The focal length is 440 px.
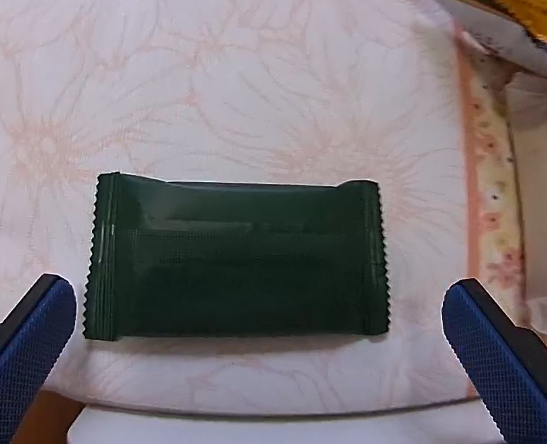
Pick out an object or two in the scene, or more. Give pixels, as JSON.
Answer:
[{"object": "green packet", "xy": [236, 258]}]

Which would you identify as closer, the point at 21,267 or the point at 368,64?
the point at 21,267

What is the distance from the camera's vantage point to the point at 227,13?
0.156 metres

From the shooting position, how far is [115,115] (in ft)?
0.471

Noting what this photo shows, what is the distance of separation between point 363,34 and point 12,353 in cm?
16.6

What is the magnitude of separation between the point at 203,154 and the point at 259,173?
0.020 metres

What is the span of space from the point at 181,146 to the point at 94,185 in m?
0.033

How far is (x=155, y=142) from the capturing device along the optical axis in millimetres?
145

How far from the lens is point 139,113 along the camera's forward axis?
14.5cm

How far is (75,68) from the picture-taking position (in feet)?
0.466

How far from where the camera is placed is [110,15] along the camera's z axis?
14.7cm

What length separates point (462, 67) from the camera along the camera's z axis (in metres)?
0.171

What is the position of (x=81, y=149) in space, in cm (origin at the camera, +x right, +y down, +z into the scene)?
(-6.7, -2.4, 14.0)

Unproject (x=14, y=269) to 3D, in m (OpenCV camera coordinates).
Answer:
(-0.087, 0.019, 0.129)

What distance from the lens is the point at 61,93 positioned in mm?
140

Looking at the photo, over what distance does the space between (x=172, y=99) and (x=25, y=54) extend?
63mm

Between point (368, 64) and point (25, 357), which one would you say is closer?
point (25, 357)

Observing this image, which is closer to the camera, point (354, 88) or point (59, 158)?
point (59, 158)
